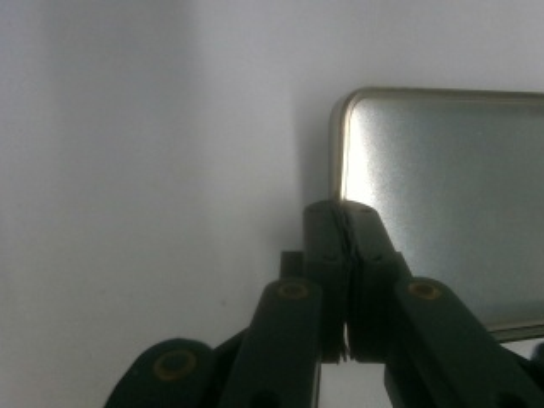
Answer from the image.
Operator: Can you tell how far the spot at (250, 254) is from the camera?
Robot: about 12.0 centimetres
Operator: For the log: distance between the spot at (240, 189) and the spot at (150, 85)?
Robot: about 4.2 centimetres
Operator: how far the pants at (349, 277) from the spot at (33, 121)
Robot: pants not visible
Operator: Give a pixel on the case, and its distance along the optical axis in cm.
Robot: (487, 186), 10.5 centimetres
